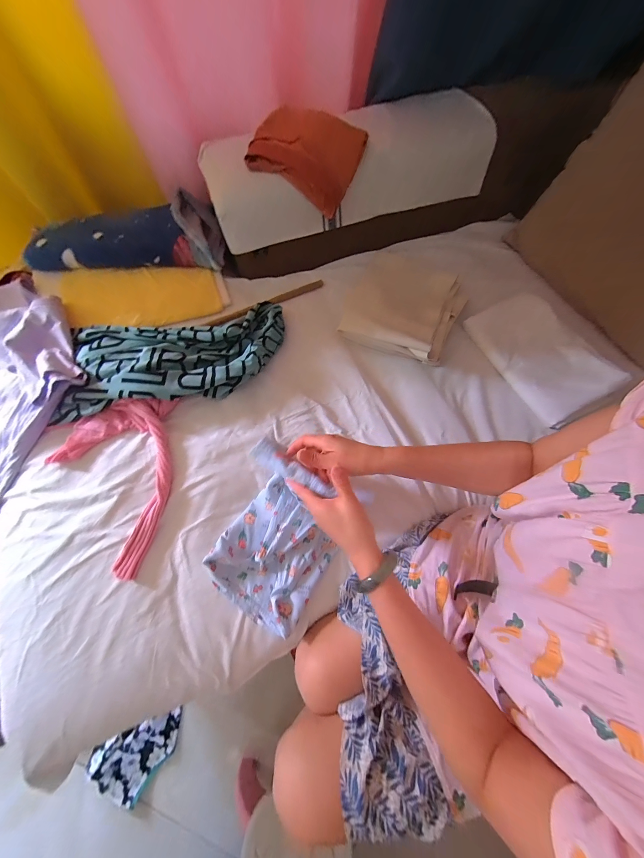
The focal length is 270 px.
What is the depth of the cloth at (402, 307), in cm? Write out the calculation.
Edge pixels: (350, 291), (451, 328)
Physical size: about 27.1 cm
Size in the image = sqrt((451 - 350)^2 + (328 - 291)^2) = 108 px
Distance from the camera = focal length * physical size / size in the image = 270 * 27.1 / 108 = 67.8 cm
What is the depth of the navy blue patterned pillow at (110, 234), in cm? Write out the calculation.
Edge pixels: (23, 252), (190, 244)
Physical size: about 39.4 cm
Size in the image = sqrt((190 - 23)^2 + (252 - 244)^2) = 167 px
Distance from the camera = focal length * physical size / size in the image = 270 * 39.4 / 167 = 63.7 cm
